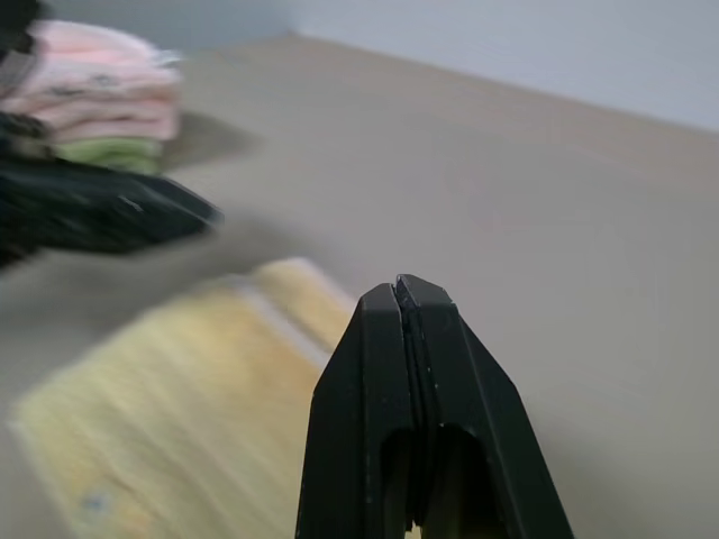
[INFO] pixel 110,460 distance from lens (millimetres): 175
[INFO] est. distance the towel at 191,382 to pixel 55,430 (millimetres): 57
[INFO] pixel 147,463 to pixel 151,117 dist (millimetres): 292
